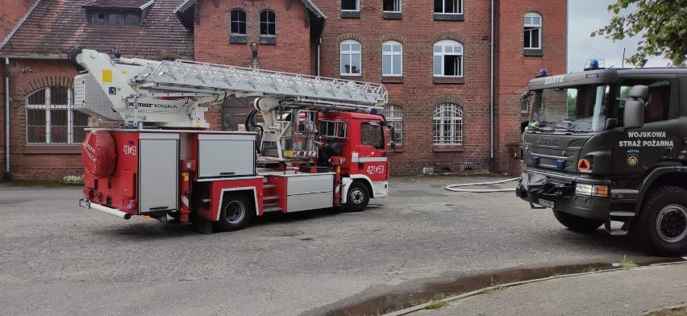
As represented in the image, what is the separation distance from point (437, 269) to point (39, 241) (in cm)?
668

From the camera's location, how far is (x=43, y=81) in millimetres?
20250

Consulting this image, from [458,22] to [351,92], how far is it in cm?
1282

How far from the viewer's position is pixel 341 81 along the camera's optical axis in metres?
13.2

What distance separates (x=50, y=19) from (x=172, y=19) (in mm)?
4742

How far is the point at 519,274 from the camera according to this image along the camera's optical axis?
7113mm

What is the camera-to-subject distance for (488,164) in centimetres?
2441

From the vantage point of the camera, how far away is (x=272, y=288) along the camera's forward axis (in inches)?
254

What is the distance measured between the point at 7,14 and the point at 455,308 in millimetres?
21528

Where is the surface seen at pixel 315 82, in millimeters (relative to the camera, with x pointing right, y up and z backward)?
(-655, 1774, -12562)

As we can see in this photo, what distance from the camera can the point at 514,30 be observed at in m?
23.9

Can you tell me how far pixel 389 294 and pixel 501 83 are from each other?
19515 mm

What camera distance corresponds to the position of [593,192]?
7973mm

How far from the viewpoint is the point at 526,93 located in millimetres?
10039

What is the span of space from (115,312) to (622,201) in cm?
704

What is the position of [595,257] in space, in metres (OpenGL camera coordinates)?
(3.87, -1.53, -8.20)

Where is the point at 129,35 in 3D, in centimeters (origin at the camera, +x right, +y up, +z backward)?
(-872, 501, -2175)

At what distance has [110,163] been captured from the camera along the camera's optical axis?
9328mm

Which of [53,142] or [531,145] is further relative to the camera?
[53,142]

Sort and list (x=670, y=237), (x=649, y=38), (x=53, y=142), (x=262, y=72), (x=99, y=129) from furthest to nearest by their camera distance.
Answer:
(x=53, y=142)
(x=262, y=72)
(x=99, y=129)
(x=670, y=237)
(x=649, y=38)

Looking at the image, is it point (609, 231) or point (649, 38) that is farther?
point (609, 231)

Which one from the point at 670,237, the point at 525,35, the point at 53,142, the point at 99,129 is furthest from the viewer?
the point at 525,35

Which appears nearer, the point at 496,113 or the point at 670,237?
the point at 670,237
